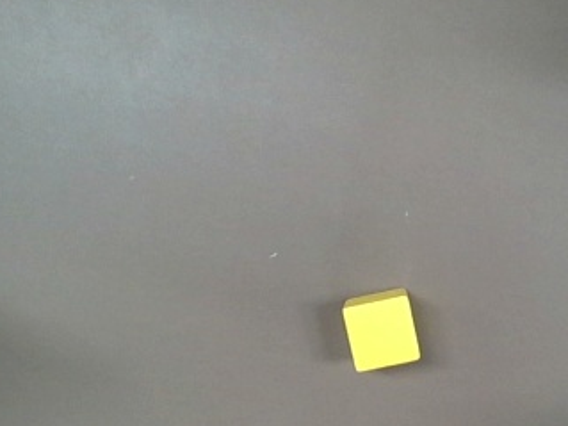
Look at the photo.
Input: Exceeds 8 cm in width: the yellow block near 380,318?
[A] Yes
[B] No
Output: [B]
